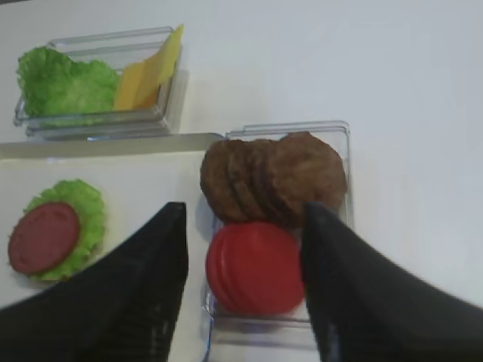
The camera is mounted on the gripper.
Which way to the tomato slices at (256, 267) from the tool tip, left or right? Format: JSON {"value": "right"}
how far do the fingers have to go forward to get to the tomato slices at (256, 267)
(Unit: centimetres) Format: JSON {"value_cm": 19.0}
